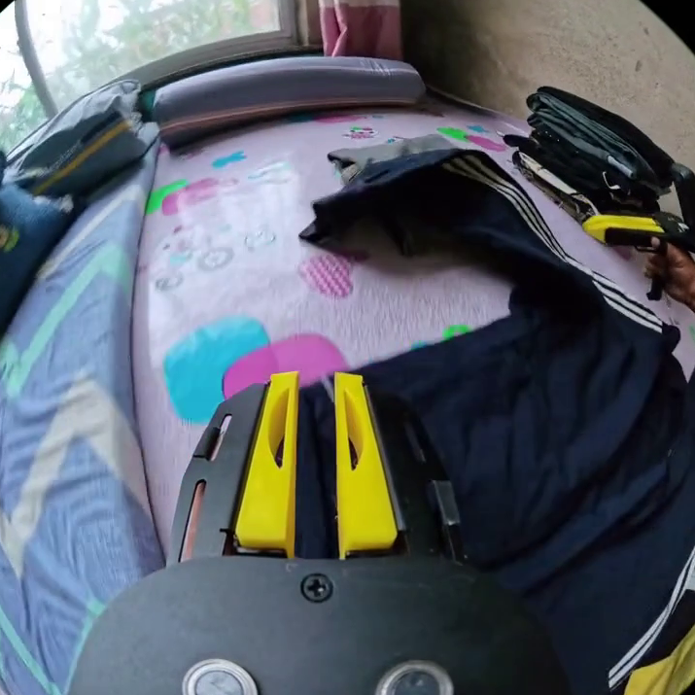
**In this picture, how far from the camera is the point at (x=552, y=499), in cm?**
22.5 cm.

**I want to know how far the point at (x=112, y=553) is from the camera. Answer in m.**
0.155 m.

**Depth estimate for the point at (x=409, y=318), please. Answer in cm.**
35.6 cm.

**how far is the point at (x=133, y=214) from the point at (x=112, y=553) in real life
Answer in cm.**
61.6 cm.

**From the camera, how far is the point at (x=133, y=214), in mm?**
442 mm.

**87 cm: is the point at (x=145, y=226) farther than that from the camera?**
No.

